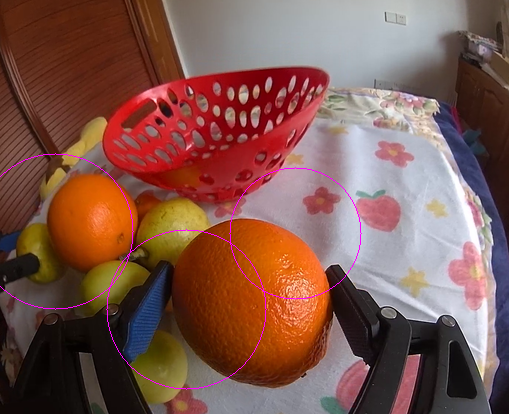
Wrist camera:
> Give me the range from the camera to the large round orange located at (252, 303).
7.6 centimeters.
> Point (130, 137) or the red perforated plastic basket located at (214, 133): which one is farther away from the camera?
The red perforated plastic basket located at (214, 133).
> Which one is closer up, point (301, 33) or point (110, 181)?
Point (110, 181).
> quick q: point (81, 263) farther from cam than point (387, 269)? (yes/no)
No.
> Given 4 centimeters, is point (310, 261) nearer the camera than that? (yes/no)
No.
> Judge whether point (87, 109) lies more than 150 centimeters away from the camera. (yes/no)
No.
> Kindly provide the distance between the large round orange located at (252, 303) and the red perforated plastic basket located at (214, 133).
28.8 centimeters.
